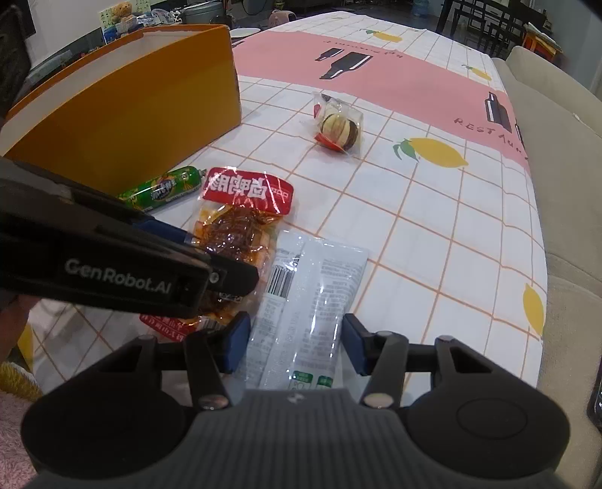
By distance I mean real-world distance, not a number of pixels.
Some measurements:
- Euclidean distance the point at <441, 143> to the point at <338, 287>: 21.6 centimetres
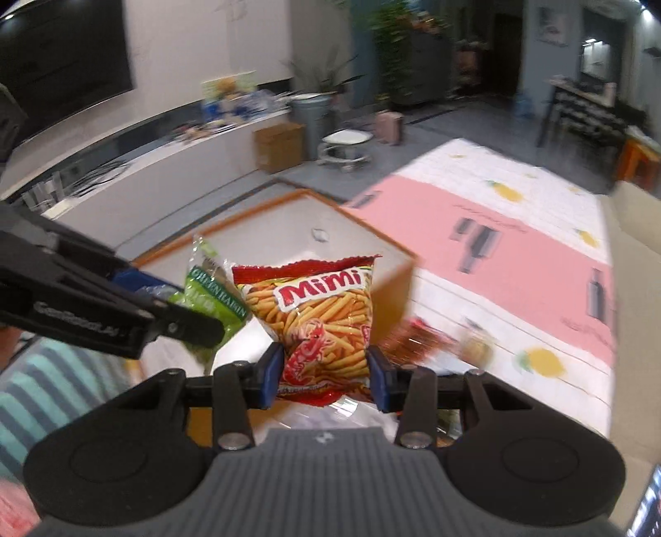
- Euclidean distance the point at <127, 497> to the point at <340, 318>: 10.6 centimetres
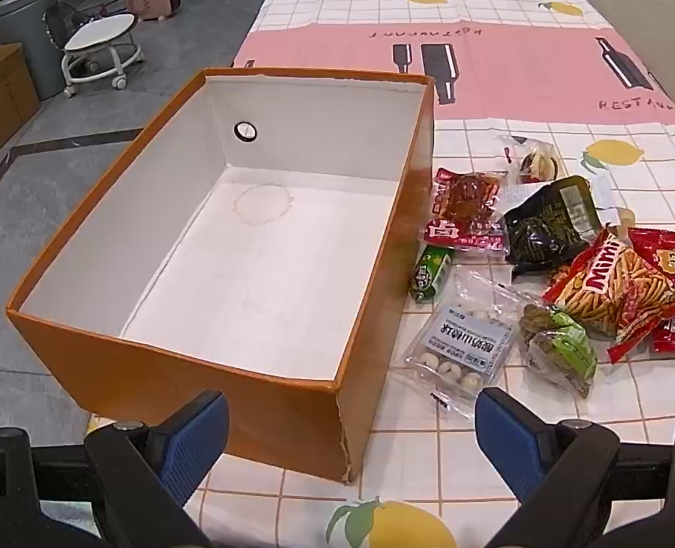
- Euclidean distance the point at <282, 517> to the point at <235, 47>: 170.6 centimetres
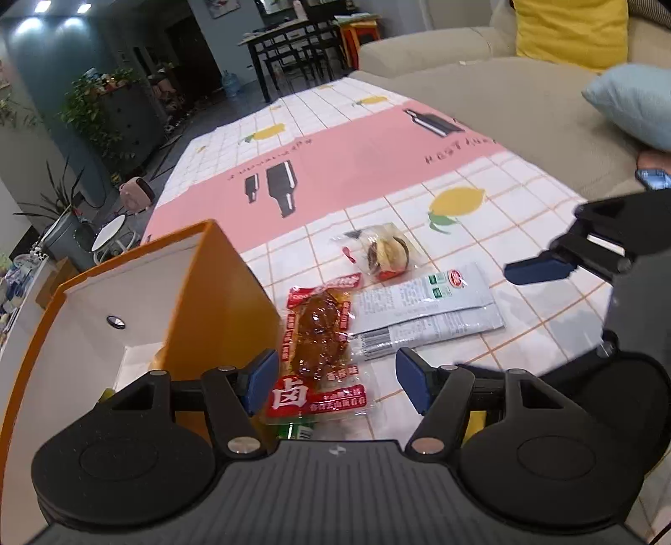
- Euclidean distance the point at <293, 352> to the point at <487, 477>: 18.1 centimetres
